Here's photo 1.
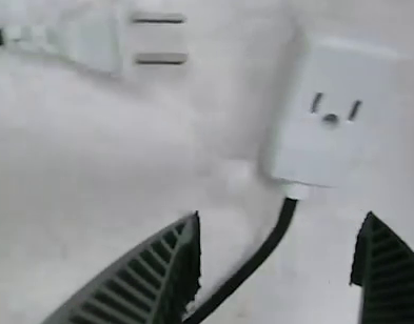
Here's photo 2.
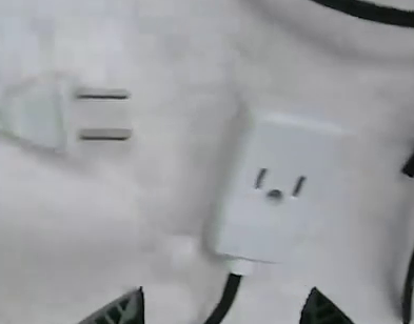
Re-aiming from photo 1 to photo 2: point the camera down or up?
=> up
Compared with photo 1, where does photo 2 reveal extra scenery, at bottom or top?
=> top
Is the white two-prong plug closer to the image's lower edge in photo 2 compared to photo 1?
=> yes
